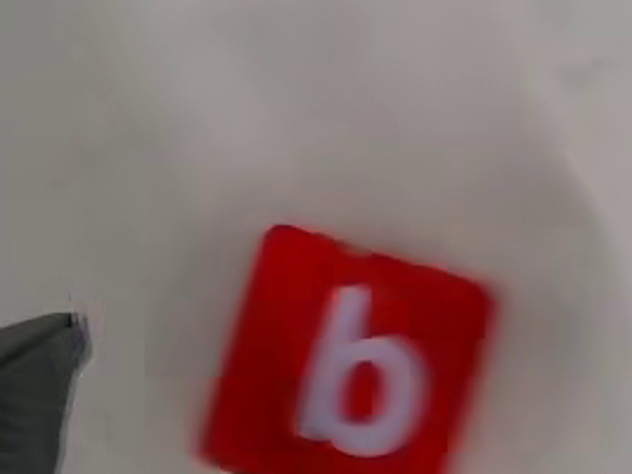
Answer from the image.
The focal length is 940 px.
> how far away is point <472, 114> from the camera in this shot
13.9 centimeters
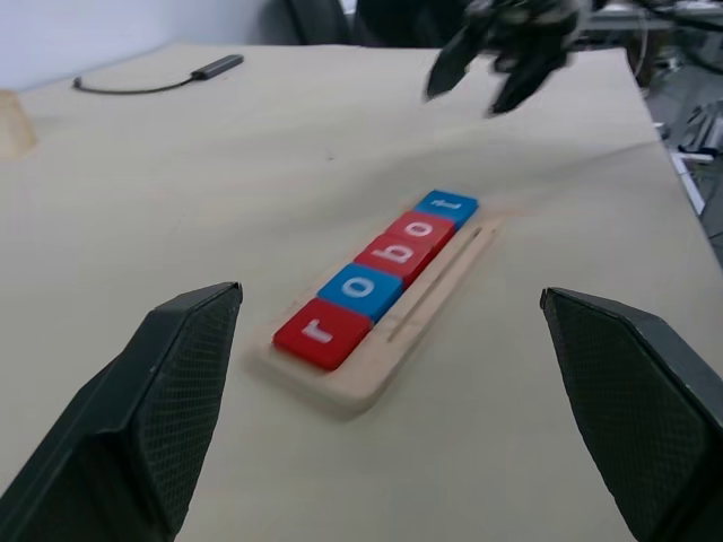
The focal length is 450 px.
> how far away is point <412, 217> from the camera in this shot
28.2 centimeters
